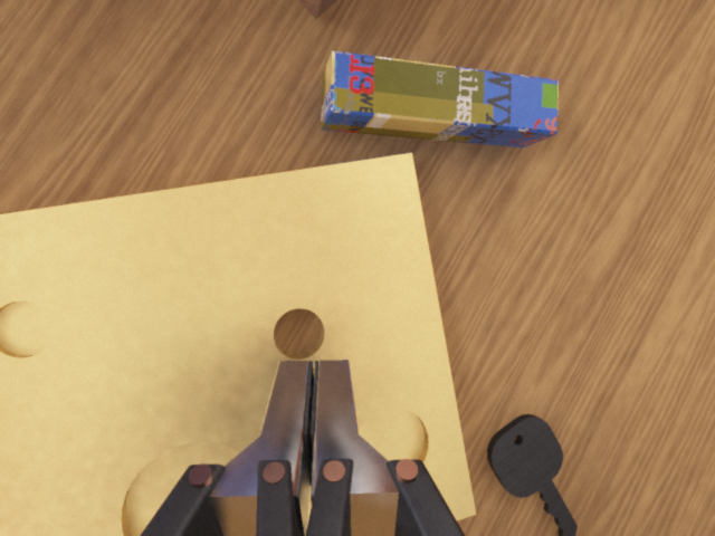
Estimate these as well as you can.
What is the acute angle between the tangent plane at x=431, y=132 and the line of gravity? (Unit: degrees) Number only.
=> 0
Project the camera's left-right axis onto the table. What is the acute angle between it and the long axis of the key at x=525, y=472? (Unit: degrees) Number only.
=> 59
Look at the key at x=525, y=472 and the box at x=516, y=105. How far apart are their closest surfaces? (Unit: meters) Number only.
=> 0.10
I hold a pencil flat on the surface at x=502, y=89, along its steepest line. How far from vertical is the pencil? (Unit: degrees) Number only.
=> 90
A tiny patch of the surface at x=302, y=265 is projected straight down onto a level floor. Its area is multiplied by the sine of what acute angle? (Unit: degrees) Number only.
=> 90
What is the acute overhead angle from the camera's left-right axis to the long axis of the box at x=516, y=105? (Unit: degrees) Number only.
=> 1
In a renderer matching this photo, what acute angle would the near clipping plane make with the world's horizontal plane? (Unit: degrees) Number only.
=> 13
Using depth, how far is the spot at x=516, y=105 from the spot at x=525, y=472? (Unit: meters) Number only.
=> 0.13
